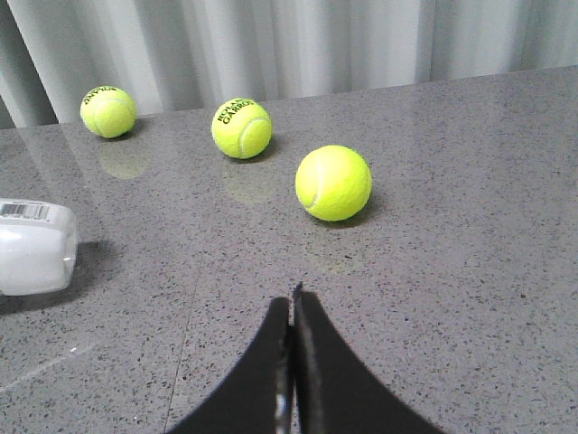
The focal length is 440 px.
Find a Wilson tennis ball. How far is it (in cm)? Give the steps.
Position in the image: (107, 108)
Edge pixels: (108, 86), (108, 137)
Size in the image = 137 - 86 = 51 px
Physical size ~ 6.5 cm
Distance from the camera = focal length * physical size / size in the image = 440 * 6.5 / 51 = 56.1 cm
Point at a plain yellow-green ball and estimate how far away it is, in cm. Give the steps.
Position in the image: (334, 175)
Edge pixels: (295, 183), (371, 183)
Size in the image = 371 - 295 = 76 px
Physical size ~ 6.5 cm
Distance from the camera = focal length * physical size / size in the image = 440 * 6.5 / 76 = 37.6 cm
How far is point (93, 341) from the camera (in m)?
0.319
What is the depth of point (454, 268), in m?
0.339
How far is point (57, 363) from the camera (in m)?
0.306
